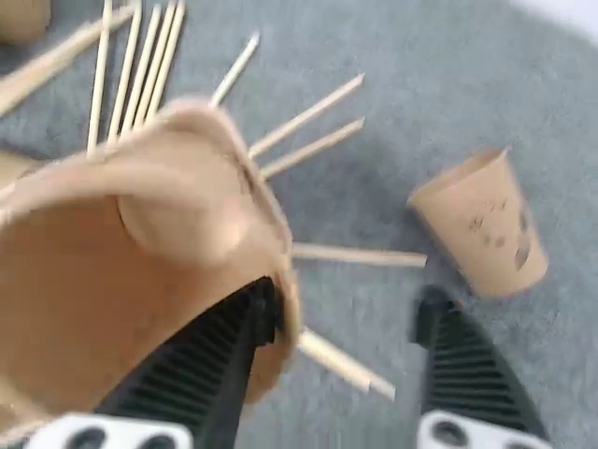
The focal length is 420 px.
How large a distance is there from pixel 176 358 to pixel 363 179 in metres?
0.268

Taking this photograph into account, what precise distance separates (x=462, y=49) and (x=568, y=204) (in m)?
0.158

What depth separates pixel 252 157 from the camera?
33.9 centimetres

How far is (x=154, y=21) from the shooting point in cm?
35.0

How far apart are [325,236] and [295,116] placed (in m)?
0.101

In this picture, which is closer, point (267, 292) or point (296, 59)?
point (267, 292)

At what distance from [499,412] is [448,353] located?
19 mm

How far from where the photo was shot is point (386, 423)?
0.307 m

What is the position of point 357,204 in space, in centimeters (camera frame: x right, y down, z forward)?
(4.9, -1.3, 33.8)

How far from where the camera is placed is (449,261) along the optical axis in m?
0.334

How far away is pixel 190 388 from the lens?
0.089 m

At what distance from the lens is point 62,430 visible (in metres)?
0.071

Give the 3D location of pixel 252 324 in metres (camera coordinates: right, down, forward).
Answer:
(-0.012, 0.028, 0.115)

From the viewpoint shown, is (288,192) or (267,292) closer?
(267,292)

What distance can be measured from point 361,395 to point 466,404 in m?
0.243

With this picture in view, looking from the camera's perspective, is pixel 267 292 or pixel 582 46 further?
pixel 582 46

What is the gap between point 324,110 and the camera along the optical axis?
1.152 ft

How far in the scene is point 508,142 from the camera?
1.178ft

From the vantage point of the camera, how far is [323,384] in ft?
1.013

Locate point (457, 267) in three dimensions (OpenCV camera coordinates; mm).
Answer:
(127, 37, 333)
